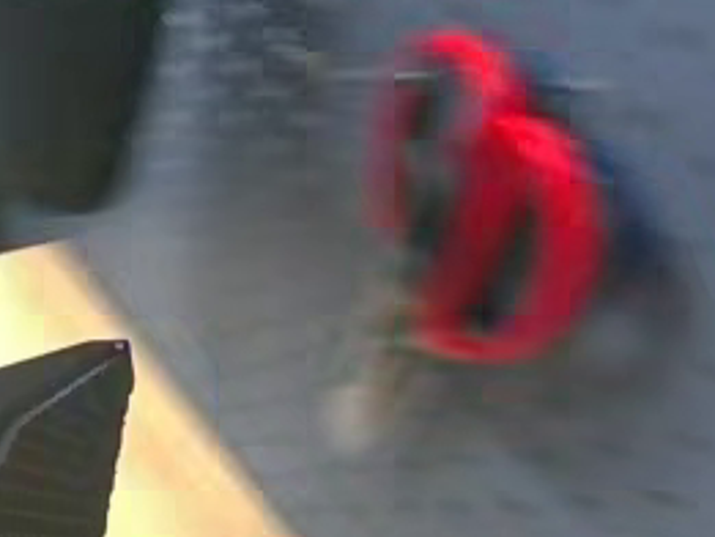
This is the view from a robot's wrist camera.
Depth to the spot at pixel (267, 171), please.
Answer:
Around 0.426 meters.
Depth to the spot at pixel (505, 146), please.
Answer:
Around 0.286 meters.
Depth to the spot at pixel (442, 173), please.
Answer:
Around 0.308 meters.
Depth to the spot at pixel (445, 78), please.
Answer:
Around 0.311 meters.
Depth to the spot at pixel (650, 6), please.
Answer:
Around 0.260 meters.
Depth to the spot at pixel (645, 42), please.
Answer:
Around 0.263 meters.
